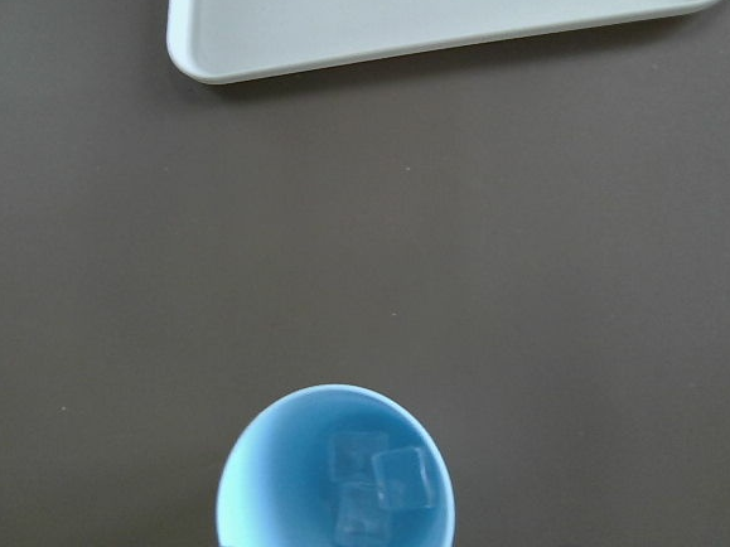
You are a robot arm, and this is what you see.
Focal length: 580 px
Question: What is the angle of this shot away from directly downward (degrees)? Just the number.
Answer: 17

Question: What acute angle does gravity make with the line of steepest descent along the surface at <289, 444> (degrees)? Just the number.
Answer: 11

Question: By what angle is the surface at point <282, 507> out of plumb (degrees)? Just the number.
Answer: 10

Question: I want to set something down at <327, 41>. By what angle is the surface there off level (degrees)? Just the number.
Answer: 1

